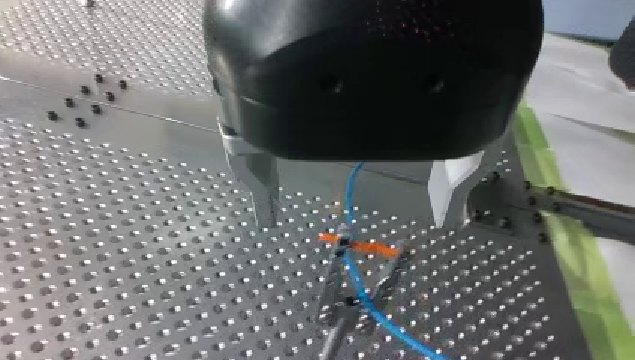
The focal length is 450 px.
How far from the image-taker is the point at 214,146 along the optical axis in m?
0.492

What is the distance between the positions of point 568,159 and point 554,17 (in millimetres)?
659

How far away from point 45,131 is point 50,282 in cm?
19.6

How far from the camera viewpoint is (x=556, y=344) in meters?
0.382

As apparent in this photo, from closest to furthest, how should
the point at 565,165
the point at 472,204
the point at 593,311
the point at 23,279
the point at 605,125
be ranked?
1. the point at 23,279
2. the point at 593,311
3. the point at 472,204
4. the point at 565,165
5. the point at 605,125

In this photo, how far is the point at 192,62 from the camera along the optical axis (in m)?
0.621

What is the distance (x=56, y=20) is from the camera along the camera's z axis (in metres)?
0.638

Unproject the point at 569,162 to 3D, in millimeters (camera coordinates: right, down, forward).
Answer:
(332, -42, 614)

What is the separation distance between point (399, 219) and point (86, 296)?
0.932 ft

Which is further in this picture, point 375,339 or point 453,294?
point 453,294

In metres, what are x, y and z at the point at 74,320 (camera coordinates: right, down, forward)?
(-0.172, 0.087, 0.315)

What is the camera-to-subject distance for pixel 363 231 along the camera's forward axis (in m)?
0.438

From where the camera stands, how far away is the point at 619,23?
3.575ft

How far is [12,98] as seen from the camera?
19.18 inches

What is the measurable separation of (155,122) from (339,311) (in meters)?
0.367

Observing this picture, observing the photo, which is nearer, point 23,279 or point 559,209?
point 23,279

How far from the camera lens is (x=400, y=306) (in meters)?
0.379
